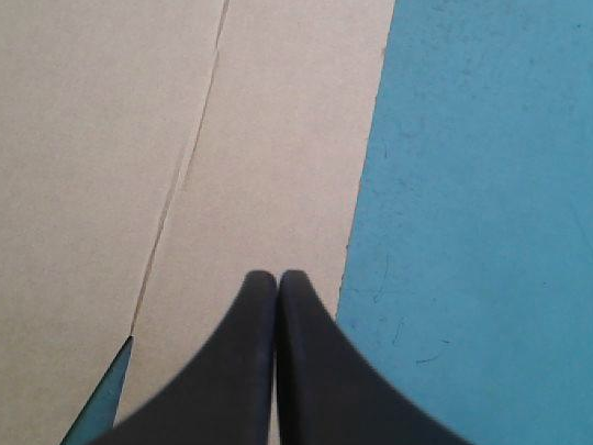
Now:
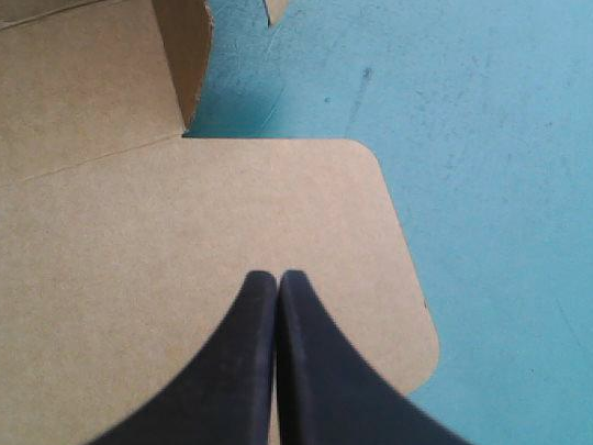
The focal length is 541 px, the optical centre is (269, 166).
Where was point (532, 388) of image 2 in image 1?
[544, 301]
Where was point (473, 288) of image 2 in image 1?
[487, 200]
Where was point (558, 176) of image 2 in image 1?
[583, 82]
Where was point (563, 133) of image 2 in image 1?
[592, 36]
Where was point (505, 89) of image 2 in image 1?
out of view
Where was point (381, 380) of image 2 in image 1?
on the gripper
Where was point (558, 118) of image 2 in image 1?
[587, 19]
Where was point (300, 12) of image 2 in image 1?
out of view
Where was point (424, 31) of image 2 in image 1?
out of view
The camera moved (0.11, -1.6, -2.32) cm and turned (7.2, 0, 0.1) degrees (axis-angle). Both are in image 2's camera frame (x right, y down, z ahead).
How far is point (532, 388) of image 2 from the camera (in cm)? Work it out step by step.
Match in image 1: (544, 301)
Lens distortion: small
Without the rotation = (544, 301) rotated by (-7.2, 0, -0.1) degrees = (555, 375)
Parallax in x = 555 - 532 = 23 px
Pixels from centre = 555 - 269 = 286 px
Depth = (focal length * move right - pixels from centre * move ahead) / parallax = (541 * 0.11 - 286 * (-2.32)) / 23 = (59.51 - (-663.52)) / 23 = 723.03 / 23 = 31.4 cm
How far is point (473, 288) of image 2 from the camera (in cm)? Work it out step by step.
Match in image 1: (487, 200)
Lens distortion: small
Without the rotation = (487, 200) rotated by (-7.2, 0, -0.1) degrees = (491, 269)
Parallax in y = 269 - 288 = -19 px
Pixels from centre = 269 - 166 = 103 px
Depth = (focal length * move down - pixels from centre * move ahead) / parallax = (541 * (-1.6) - 103 * (-2.32)) / (-19) = (-865.6 - (-238.96)) / (-19) = -626.64 / (-19) = 33.0 cm
